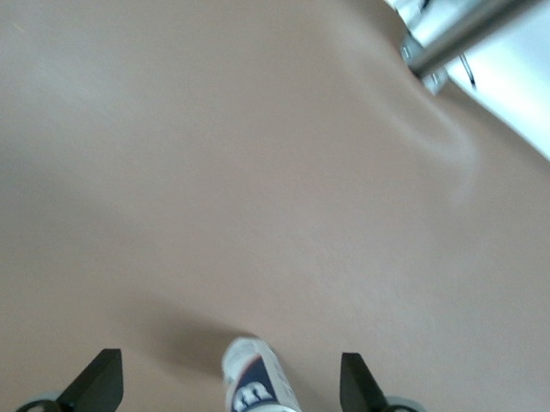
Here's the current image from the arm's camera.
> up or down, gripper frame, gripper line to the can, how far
down by 11.2 cm
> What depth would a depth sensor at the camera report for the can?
roughly 34.1 cm
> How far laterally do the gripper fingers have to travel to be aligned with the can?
right by 0.4 cm
